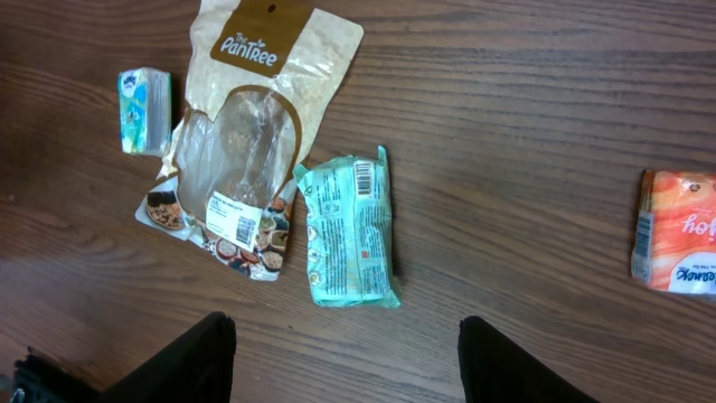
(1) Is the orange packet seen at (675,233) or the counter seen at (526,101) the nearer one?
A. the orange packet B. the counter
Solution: A
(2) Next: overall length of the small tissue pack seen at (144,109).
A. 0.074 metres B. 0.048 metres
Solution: A
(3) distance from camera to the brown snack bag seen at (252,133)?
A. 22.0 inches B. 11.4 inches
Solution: B
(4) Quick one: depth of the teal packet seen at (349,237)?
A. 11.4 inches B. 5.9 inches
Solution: A
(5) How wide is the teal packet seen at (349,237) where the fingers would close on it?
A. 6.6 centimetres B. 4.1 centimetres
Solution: A
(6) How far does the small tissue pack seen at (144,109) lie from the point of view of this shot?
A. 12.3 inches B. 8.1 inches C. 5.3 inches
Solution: A
